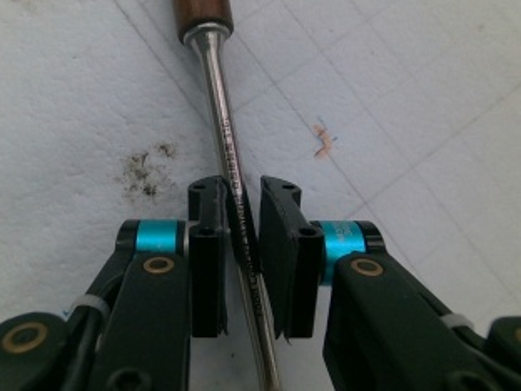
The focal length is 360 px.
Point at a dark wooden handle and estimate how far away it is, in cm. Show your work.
Pixel: (206, 10)
Opposite edges: (176, 15), (229, 7)
Size in pixels = √((229 - 176)² + (15 - 7)²) = 54 px
True size ≈ 1.6 cm
Depth = focal length · true size / size in pixels = 360 · 1.6 / 54 = 10.7 cm
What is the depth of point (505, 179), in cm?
11.6
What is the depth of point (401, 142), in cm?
11.7
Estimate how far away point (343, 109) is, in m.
0.118
